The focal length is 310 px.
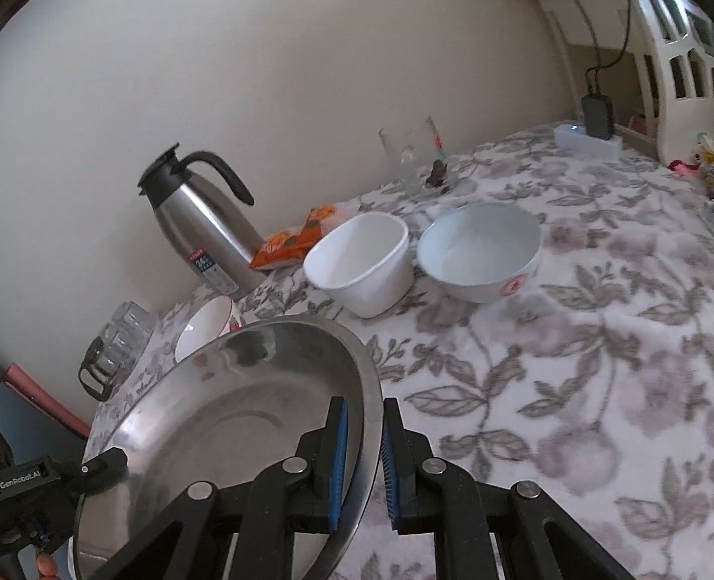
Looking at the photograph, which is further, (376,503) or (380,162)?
(380,162)

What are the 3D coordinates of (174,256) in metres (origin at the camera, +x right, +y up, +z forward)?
(-0.414, 0.086, 0.618)

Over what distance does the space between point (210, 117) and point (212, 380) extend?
0.493 meters

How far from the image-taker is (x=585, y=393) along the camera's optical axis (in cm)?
16.5

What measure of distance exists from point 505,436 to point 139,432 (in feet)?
0.918

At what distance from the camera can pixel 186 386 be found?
20.8cm

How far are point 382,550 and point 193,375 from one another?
0.190 m

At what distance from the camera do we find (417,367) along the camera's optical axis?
0.816 ft

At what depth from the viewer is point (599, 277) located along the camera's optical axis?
21.7 cm

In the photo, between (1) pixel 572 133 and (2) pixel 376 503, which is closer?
(2) pixel 376 503

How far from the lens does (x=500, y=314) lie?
247 mm

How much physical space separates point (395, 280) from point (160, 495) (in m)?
0.279

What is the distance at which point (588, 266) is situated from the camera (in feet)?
0.754

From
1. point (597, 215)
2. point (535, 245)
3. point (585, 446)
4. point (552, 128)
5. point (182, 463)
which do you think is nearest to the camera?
point (585, 446)

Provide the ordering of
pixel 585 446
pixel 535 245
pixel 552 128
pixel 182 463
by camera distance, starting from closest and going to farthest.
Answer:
pixel 585 446 → pixel 182 463 → pixel 535 245 → pixel 552 128

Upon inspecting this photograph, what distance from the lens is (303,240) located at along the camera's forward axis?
0.452 meters

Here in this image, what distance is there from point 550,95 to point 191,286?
2.990 feet

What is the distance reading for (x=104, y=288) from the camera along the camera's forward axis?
2.067 ft

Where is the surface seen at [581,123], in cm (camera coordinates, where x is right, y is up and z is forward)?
(43.3, 34.3, 42.2)

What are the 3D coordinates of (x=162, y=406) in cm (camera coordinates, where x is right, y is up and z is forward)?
(-15.9, -9.0, 20.2)

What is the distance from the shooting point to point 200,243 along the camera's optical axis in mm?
428

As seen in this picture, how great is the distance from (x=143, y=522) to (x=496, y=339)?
31.4 cm

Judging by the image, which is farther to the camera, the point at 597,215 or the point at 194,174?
the point at 194,174
